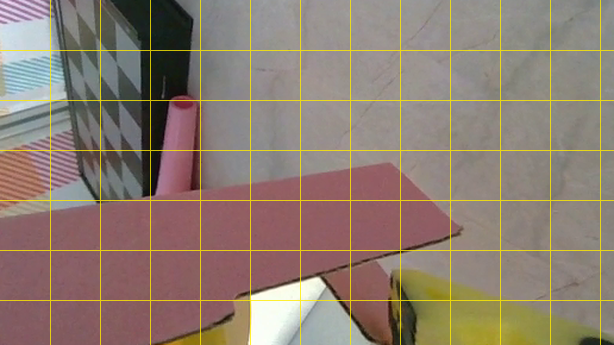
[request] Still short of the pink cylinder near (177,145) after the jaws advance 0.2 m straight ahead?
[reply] Yes.
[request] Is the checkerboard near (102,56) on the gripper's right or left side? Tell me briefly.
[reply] Left for the checkerboard near (102,56).
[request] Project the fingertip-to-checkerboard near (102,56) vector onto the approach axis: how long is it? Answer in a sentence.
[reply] That'd be 0.309 m.
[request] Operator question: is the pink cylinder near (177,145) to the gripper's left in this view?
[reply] Yes.
